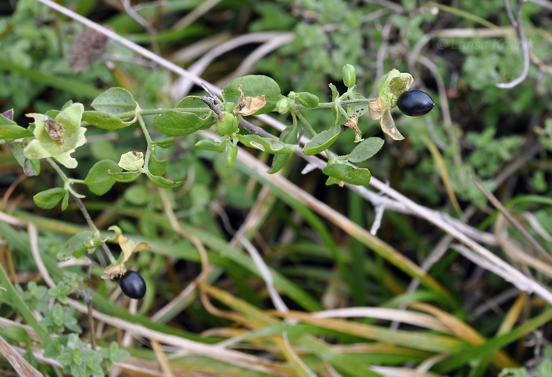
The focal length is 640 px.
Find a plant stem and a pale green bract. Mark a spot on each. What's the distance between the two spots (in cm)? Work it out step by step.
Plant stem: at (81, 208), depth ≈ 16.3 cm
Pale green bract: at (389, 100), depth ≈ 14.5 cm
Difference across the image ≈ 7.9 cm
Depth difference = 16.3 - 14.5 = 1.8 cm
Straight-line distance = √(difference across the image² + depth difference²) = √(7.9² + 1.8²) = 8.1 cm
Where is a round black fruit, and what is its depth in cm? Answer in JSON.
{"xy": [414, 103], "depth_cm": 14.3}
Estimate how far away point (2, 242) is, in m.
0.220
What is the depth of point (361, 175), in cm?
14.9
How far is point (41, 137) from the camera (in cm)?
13.8
